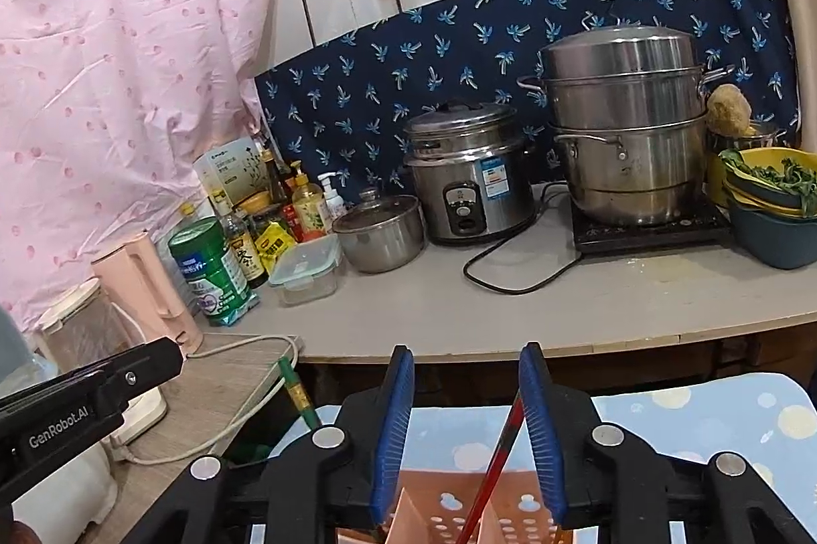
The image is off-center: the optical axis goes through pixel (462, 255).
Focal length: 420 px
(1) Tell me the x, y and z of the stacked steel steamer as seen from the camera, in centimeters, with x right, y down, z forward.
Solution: (24.1, -20.4, 57.5)
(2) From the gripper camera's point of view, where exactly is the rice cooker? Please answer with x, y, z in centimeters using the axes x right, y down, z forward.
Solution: (-0.4, -15.0, 76.5)
